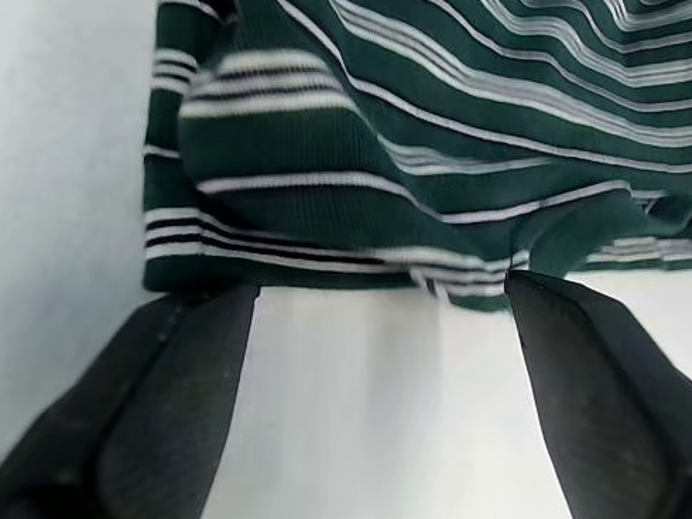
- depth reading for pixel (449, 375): 12.2 centimetres
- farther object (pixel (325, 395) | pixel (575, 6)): pixel (575, 6)
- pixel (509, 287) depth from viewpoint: 9.7 centimetres
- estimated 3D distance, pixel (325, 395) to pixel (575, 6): 23.8 centimetres
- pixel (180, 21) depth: 10.3 centimetres
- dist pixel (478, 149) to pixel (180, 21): 10.3 centimetres
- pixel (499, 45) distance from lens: 17.9 centimetres
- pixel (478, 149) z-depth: 15.7 centimetres
